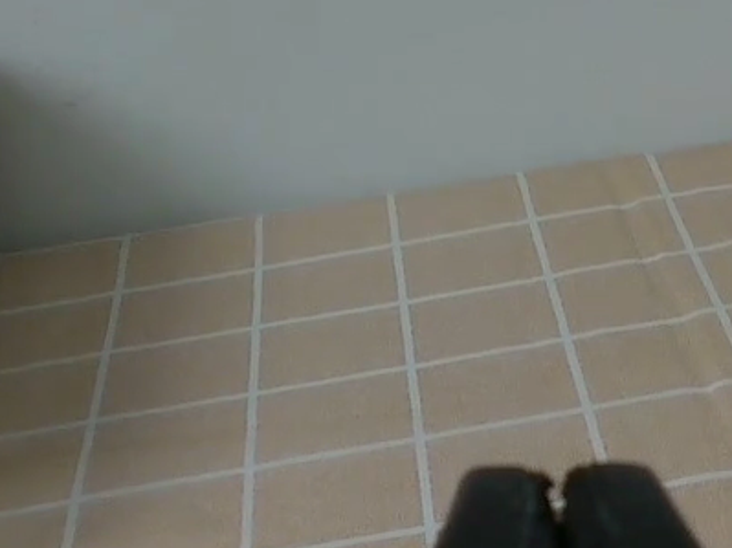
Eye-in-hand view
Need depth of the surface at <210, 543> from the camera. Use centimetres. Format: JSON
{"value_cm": 44.3}
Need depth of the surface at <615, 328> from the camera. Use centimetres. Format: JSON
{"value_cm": 50.0}
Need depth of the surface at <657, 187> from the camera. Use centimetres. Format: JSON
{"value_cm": 57.4}
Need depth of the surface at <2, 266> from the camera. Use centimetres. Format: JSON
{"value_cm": 60.4}
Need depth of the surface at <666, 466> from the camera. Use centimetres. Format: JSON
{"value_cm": 43.7}
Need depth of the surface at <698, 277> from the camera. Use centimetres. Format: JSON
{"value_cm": 51.8}
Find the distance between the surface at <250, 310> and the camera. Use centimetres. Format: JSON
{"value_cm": 54.8}
